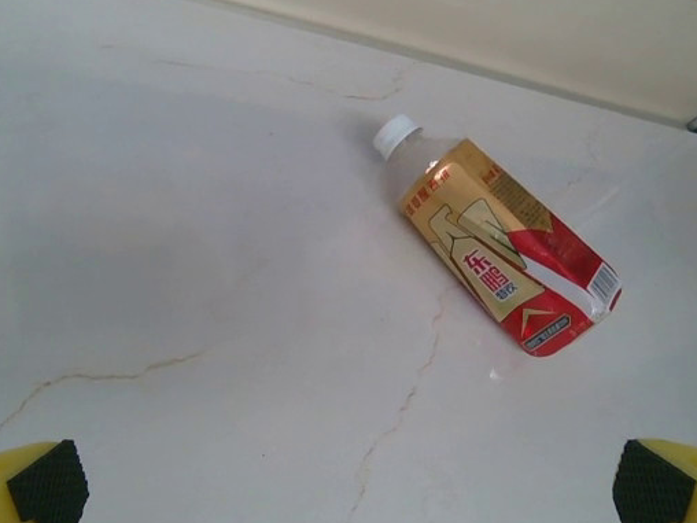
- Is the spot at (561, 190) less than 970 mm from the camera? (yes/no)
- Yes
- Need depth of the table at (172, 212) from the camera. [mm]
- Around 304 mm
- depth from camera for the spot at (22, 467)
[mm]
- Around 80 mm
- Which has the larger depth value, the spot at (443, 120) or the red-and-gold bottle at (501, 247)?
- The spot at (443, 120)
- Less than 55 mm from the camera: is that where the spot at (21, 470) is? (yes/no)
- No
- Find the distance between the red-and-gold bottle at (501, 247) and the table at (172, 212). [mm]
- Around 195 mm
